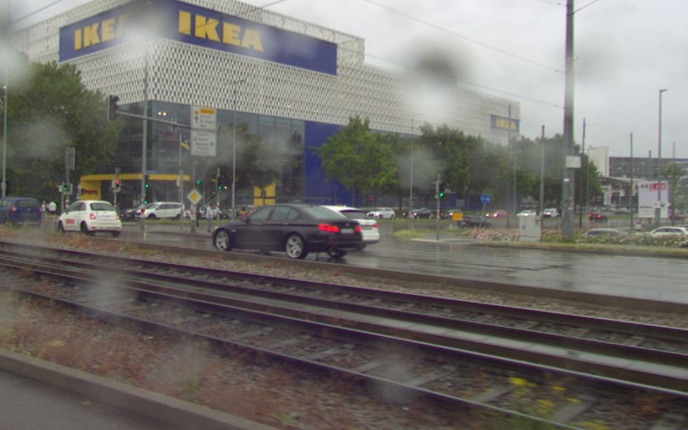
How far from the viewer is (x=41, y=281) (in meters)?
12.7

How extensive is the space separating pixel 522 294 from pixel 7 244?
63.3ft

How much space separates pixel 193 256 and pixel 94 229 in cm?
887

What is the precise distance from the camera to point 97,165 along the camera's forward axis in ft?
234

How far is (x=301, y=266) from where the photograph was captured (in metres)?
14.6

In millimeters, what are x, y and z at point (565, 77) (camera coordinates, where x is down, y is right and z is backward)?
(-6169, 10014, -30295)

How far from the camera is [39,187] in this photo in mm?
65266

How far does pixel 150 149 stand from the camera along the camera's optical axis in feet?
98.4

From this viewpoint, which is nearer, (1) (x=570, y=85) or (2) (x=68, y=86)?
(1) (x=570, y=85)

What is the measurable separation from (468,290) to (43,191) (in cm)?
6324

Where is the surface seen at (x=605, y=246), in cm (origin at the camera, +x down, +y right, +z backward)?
(116, 998, -2624)

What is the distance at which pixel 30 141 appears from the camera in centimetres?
6152

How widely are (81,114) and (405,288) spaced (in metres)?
61.2

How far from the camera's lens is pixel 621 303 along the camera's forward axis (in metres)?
10.3

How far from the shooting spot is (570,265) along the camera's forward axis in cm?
3014

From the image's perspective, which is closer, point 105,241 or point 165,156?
point 105,241

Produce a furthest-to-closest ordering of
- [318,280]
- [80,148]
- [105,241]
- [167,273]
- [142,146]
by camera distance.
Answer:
[80,148] > [142,146] > [105,241] > [167,273] > [318,280]

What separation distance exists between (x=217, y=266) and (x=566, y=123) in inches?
800

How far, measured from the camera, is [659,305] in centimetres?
999

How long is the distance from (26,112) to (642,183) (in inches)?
2815

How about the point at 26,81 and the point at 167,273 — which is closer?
the point at 167,273

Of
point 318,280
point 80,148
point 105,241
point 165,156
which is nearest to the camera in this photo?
point 318,280

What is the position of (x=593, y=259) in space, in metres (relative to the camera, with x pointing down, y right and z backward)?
(1.59, 9.29, -25.58)
